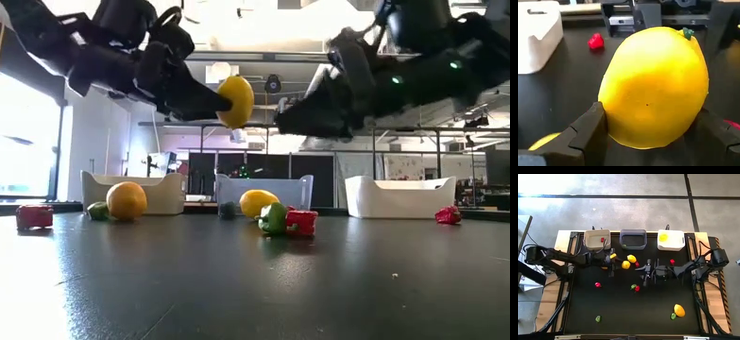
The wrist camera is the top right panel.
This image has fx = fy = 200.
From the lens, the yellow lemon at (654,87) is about 3.1 inches away.
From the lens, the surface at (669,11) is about 8.2 inches away.
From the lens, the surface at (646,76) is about 3.0 inches away.
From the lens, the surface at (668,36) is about 3.1 inches away.
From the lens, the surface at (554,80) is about 14.5 inches away.
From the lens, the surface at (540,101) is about 12.9 inches away.
